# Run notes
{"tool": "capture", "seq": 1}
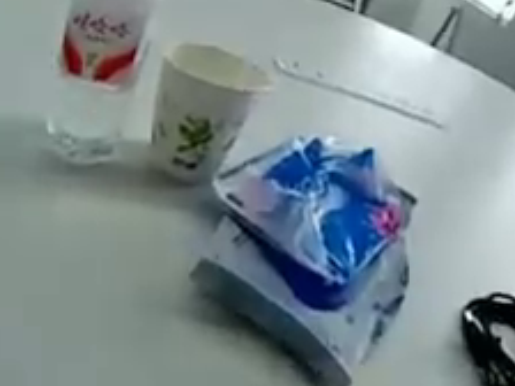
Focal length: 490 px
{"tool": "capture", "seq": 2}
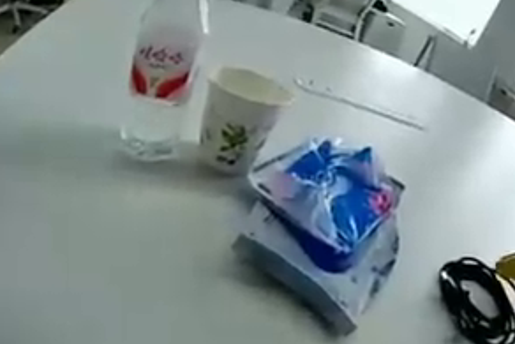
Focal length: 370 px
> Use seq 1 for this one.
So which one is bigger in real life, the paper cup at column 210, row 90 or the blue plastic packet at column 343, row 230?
The blue plastic packet
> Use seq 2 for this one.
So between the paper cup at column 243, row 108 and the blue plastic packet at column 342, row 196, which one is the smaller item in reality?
The paper cup
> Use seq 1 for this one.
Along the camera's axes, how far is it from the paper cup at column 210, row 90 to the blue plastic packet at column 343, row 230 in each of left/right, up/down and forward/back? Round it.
Right by 9 cm, then down by 8 cm, then forward by 5 cm
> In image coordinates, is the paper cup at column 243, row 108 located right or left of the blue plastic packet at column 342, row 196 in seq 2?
Left
